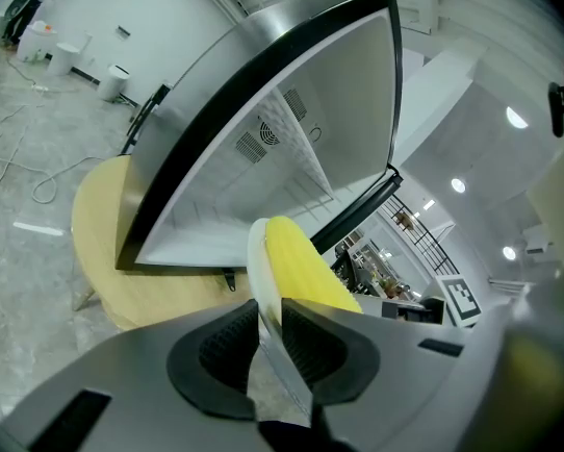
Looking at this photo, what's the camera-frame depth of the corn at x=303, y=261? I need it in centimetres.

13.1 cm or so.

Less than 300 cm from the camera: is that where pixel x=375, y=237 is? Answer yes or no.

no

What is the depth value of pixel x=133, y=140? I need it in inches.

32.0 in, roughly.

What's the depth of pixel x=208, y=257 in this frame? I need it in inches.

About 10.1 in.

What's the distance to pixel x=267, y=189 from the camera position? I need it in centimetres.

Looks like 50.4 cm.

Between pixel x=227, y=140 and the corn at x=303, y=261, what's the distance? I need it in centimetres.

Straight line: 31.5 cm.

